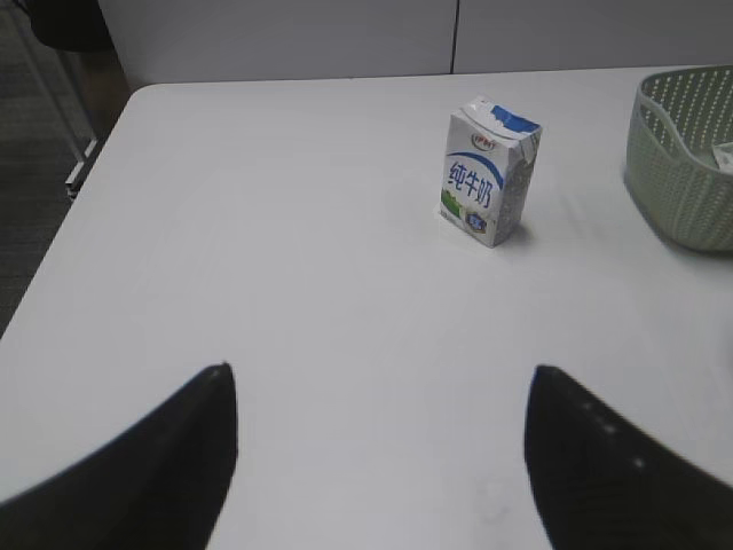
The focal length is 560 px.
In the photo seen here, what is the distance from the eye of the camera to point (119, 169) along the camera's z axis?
59.6 centimetres

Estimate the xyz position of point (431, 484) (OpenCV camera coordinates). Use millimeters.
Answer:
(41, 144, 359)

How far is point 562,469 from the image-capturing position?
9.9cm

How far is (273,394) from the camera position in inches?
15.97

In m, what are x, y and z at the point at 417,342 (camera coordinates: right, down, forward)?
(0.039, 0.066, 0.435)

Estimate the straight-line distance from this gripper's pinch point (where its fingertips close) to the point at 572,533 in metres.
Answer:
0.043

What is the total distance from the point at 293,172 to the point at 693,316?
0.386 meters

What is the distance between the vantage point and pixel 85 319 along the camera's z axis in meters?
0.457

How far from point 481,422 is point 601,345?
11.8 centimetres

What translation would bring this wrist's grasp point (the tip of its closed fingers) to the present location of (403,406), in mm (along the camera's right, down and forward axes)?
(24, 74, 277)

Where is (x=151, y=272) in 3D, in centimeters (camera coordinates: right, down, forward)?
(-18.7, 1.4, 49.2)

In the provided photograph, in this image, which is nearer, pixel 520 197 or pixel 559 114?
pixel 520 197

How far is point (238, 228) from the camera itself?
0.529 metres

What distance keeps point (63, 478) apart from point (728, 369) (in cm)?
45.7

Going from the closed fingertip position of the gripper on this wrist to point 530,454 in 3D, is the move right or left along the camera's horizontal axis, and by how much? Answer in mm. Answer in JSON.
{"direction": "right", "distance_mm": 31}

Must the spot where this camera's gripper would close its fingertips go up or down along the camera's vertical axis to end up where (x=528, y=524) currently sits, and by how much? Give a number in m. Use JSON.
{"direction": "down", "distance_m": 0.129}

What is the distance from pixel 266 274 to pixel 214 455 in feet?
1.269

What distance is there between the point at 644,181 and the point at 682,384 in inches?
7.41

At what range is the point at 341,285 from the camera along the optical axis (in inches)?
18.80

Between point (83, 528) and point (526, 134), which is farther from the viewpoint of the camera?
point (526, 134)

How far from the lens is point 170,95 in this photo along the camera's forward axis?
700 millimetres

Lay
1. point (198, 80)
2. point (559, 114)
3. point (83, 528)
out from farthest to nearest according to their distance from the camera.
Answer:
point (198, 80), point (559, 114), point (83, 528)

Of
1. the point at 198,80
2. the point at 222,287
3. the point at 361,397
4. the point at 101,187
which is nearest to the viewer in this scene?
the point at 361,397

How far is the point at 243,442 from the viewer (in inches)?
14.98

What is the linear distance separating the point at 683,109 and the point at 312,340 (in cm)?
42.7

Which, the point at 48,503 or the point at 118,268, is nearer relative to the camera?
the point at 48,503

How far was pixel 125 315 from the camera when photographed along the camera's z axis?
0.459 m
